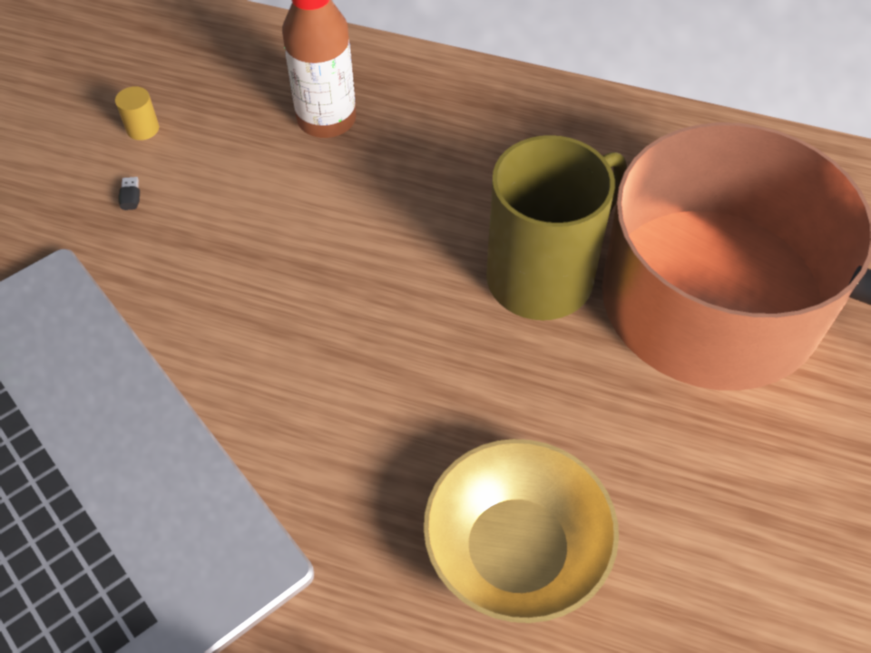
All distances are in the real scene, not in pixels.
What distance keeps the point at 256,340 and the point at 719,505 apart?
1.124 feet

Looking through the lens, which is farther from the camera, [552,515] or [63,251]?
[63,251]

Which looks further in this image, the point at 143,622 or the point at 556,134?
the point at 556,134

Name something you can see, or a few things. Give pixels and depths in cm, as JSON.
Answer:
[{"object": "mug", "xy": [546, 253], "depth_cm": 66.4}, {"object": "USB stick", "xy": [129, 194], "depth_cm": 78.6}]

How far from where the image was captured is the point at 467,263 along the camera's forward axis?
76.0 cm

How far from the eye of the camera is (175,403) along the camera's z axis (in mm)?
679

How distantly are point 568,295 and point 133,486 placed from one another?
32.5 cm

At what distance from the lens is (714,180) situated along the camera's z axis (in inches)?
29.72

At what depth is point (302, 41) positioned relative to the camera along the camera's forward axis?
75.3 centimetres

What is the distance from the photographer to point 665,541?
63.5cm

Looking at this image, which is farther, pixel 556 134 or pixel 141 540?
pixel 556 134

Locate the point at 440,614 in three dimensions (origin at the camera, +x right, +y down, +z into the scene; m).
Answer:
(0.003, 0.177, 0.609)

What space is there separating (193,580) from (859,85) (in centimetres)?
203.8

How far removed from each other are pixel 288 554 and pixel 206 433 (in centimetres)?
10.6

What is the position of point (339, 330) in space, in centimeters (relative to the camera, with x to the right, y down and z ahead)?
(-7.0, 0.3, 72.6)

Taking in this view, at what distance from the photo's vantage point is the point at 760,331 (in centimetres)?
63.0

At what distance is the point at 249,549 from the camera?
2.035 ft

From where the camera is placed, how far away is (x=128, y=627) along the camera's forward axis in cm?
59.2
